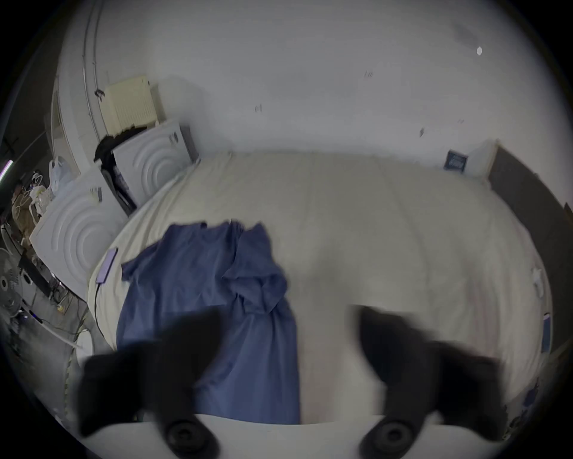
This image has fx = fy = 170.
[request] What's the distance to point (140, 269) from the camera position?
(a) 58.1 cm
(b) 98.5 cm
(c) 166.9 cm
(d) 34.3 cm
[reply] d
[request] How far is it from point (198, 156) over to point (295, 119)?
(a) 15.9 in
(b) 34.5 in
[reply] b
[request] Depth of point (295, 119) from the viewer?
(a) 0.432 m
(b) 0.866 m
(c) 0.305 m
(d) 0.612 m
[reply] b
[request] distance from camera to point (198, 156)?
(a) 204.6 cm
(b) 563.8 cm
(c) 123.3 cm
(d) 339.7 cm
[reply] c
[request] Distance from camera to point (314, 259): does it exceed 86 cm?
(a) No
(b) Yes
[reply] a
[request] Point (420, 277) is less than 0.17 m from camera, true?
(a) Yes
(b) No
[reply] b
